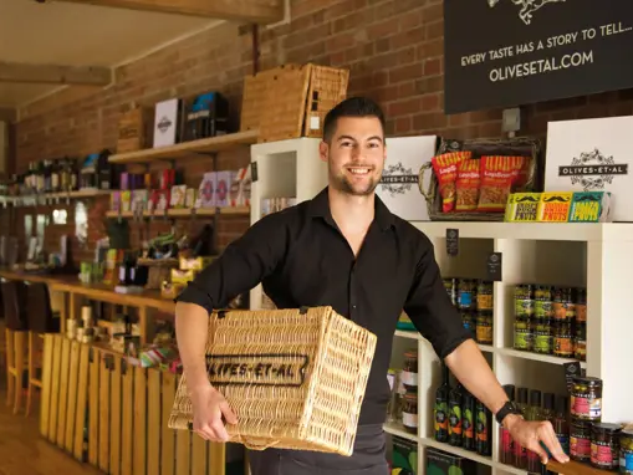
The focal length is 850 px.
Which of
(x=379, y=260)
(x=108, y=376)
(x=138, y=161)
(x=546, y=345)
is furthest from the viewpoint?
(x=138, y=161)

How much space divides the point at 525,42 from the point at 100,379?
333 centimetres

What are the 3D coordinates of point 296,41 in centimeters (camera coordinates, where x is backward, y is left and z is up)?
(-467, 11, 108)

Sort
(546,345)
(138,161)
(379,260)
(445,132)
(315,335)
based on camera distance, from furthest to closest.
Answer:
(138,161) → (445,132) → (546,345) → (379,260) → (315,335)

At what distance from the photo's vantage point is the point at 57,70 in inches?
271

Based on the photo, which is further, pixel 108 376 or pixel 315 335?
pixel 108 376

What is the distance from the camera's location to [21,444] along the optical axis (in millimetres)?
5724

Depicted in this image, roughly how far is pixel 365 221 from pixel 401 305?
240mm

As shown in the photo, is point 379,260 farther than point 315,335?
Yes

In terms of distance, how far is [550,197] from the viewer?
2.66 metres

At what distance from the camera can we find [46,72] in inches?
271

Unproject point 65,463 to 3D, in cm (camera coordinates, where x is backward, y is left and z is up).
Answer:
(-529, 157, -141)

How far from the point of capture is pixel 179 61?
591 centimetres

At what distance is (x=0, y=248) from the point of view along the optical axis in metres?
9.67

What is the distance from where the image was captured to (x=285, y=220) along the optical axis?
2139 millimetres

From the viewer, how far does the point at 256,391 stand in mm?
1809

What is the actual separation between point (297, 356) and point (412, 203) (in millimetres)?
1714

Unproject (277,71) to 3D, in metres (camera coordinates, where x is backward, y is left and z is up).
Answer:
(-4.08, 0.19, 0.80)

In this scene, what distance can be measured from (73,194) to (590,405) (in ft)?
18.4

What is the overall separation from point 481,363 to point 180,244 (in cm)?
342

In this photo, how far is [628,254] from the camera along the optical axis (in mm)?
2484

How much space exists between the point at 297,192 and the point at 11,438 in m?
3.28

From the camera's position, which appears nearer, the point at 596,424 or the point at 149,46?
the point at 596,424
